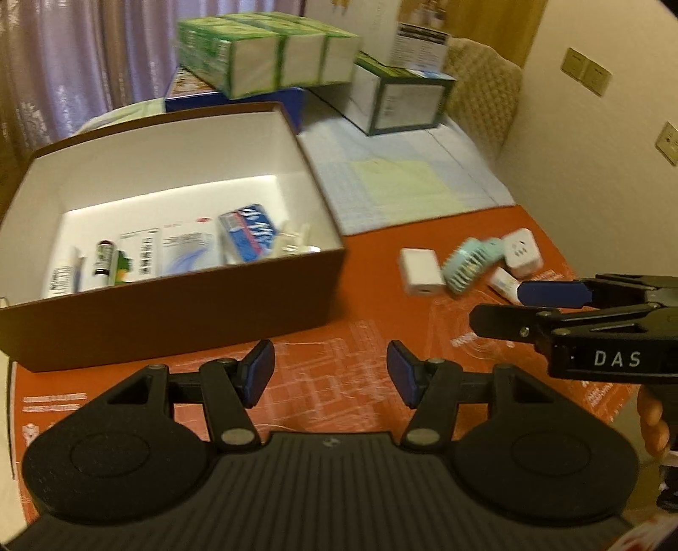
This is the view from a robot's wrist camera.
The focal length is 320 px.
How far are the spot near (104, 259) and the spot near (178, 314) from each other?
It comes to 155 millimeters.
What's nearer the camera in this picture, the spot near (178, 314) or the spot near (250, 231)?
The spot near (178, 314) is closer.
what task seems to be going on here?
it looks like small items are being sorted or packed into an open box using grippers.
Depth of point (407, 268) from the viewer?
I'd estimate 327 millimeters.
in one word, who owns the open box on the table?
unknown
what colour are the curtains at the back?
the curtains are a pale purple.
